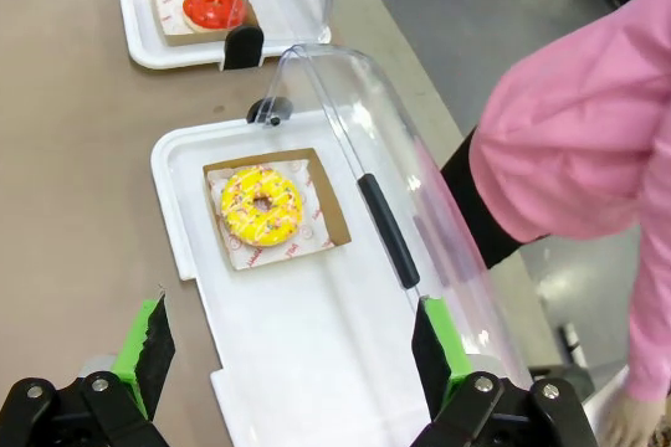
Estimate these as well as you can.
Which one is more distant from the lens: the yellow donut at (261, 203) or the red-glazed donut at (209, 4)? red-glazed donut
Taking depth into account, what's the distance between the red-glazed donut at (209, 4) and the yellow donut at (261, 203), in centimeters? Just the number. 33.1
Tell me the width of the yellow donut at (261, 203) in the real world. In centimeters, please. Just the number. 9.0
